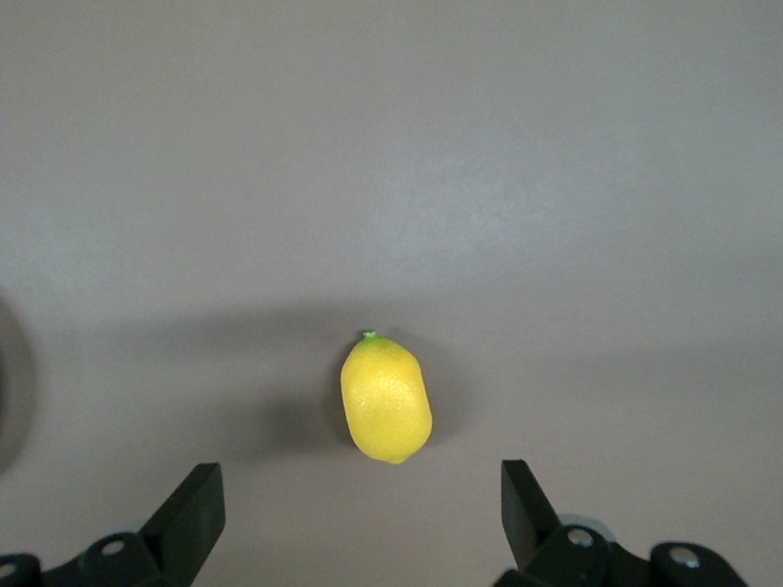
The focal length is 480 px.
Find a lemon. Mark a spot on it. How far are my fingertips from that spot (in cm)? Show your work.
Where the fingertips would meet: at (363, 467), depth ≈ 16.4 cm
Lemon: at (382, 382), depth ≈ 30.0 cm
Ahead = object depth - fingertip depth = 30.0 - 16.4 = 13.6 cm
Right of the fingertips ≈ 0.3 cm
Down from the fingertips ≈ -0.5 cm
Total distance = √(ahead² + right² + down²) = √(13.6² + 0.3² + (-0.5)²) = 13.6 cm
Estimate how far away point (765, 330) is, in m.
0.358
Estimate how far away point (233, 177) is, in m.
0.346
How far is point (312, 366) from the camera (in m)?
0.355
